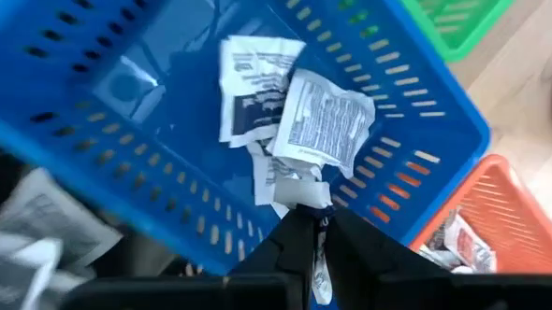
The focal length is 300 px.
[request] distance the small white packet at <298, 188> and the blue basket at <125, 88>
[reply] About 9 cm, straight-line.
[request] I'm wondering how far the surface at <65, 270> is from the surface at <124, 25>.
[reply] That's roughly 11 cm.
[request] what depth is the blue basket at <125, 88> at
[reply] Around 14 cm.
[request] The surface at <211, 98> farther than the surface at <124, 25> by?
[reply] Looks like 2 cm.
